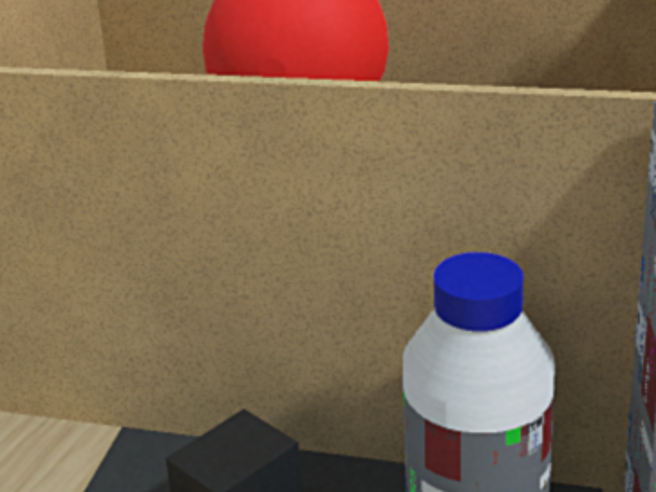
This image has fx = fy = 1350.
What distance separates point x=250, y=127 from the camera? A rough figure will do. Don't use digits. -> fifty centimetres
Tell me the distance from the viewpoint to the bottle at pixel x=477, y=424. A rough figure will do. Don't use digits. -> forty-seven centimetres
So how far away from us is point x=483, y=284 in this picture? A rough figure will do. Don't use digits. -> forty-six centimetres
